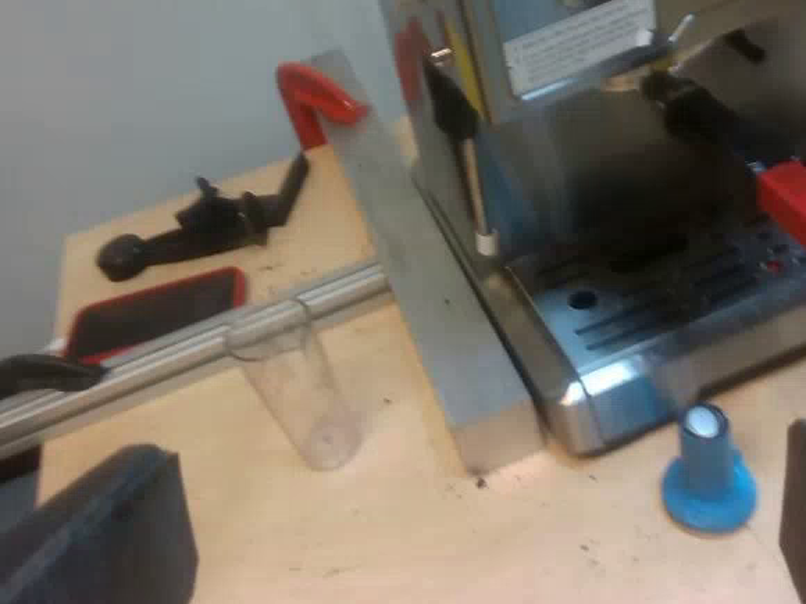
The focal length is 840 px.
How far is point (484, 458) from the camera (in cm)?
51.2
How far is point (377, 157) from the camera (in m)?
0.721
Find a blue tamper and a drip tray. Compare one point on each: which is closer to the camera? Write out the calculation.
Blue tamper: pixel (709, 476), depth ≈ 44.2 cm
Drip tray: pixel (667, 299), depth ≈ 51.3 cm
Compare the depths: 44.2 < 51.3
Answer: blue tamper
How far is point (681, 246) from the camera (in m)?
0.547
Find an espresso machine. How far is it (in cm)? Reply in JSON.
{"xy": [584, 28], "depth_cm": 36.0}
